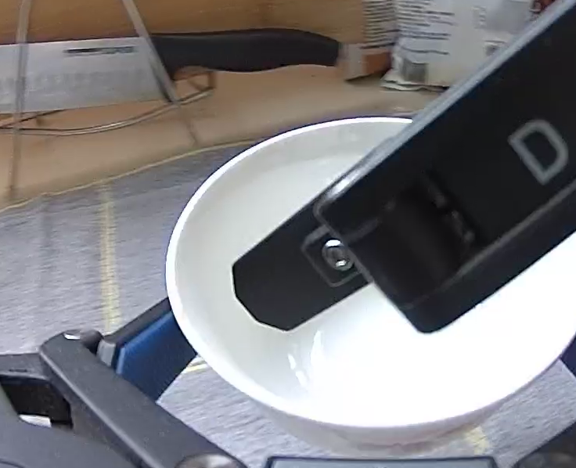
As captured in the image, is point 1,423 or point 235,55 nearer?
point 1,423

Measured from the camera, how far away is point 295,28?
1.157 ft

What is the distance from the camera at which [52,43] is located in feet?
1.03

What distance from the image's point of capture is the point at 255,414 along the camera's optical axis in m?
0.24

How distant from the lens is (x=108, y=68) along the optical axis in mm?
330

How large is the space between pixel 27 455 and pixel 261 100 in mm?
383

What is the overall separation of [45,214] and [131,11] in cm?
13.3

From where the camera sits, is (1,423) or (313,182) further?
(313,182)

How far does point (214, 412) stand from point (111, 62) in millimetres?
210

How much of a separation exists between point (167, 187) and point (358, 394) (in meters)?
0.23

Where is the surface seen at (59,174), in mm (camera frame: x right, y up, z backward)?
(-155, 36, -371)

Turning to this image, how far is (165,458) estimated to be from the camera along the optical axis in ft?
0.22

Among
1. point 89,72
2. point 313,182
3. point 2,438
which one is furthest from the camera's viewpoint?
point 89,72

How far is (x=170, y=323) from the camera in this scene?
0.13m

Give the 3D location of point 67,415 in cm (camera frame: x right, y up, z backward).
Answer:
(-4.2, -3.4, -10.0)

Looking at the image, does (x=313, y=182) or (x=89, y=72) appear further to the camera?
(x=89, y=72)

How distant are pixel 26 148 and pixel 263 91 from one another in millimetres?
186

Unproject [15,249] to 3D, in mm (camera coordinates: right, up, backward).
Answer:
(-162, -13, -320)

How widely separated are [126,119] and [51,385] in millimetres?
333

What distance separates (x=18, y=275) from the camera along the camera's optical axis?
0.30m

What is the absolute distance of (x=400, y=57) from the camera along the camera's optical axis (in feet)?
1.34

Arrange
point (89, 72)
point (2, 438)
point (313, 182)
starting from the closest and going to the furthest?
point (2, 438), point (313, 182), point (89, 72)

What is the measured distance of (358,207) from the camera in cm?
6.9
